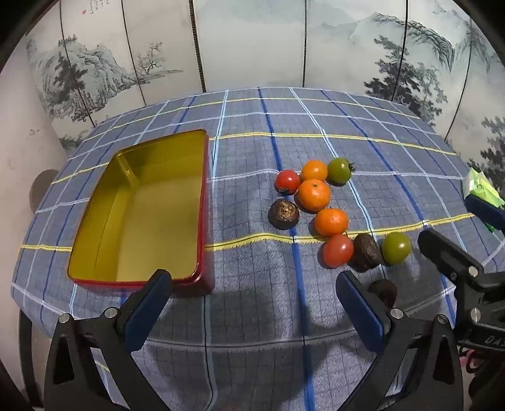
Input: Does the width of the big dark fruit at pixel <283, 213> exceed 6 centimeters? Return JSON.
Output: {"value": false}
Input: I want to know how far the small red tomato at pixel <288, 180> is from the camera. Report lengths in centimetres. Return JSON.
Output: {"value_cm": 23.3}
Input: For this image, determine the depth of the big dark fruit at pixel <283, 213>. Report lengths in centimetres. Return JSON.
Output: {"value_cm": 20.9}
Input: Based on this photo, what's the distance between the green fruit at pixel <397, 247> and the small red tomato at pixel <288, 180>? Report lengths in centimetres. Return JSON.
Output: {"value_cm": 15.1}
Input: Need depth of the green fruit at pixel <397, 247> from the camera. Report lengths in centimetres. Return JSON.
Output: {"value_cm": 16.2}
